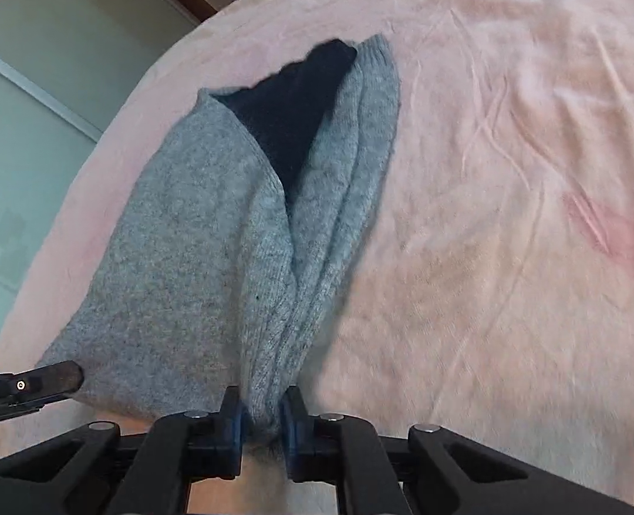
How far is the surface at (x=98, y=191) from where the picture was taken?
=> The camera is 21.2 inches from the surface at (x=98, y=191).
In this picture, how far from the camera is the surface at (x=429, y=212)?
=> Around 7.7 inches.
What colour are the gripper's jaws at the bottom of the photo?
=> Black
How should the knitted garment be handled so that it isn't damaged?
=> Grip it gently and lift it slowly so the knit doesn't snag or stretch.
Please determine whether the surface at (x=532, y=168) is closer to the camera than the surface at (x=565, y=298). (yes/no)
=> No.
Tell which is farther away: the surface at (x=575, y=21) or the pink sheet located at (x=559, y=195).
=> The surface at (x=575, y=21).
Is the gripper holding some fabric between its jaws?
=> Yes, it is.
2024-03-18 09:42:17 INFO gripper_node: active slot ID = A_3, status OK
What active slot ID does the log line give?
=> A_3
